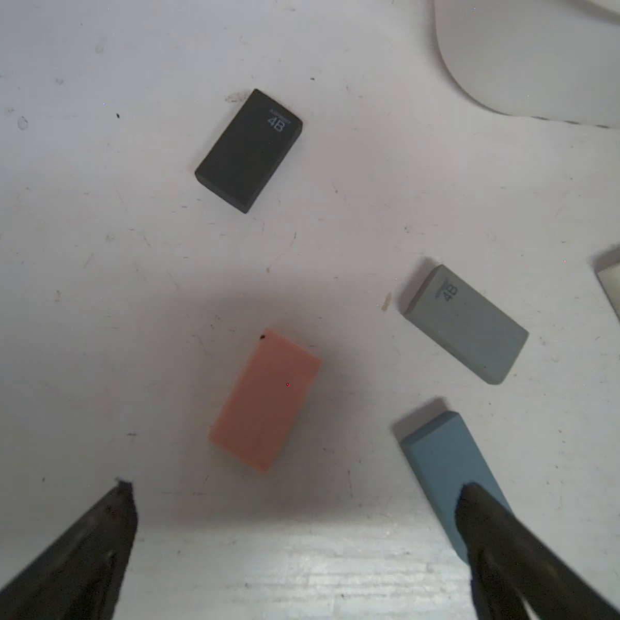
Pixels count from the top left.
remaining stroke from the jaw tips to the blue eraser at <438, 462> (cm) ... 3
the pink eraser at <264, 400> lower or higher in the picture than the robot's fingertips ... higher
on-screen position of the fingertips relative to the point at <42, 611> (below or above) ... above
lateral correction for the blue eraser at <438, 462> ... right
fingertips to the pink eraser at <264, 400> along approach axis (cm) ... 4
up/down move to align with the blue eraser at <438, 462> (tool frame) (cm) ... 2 down
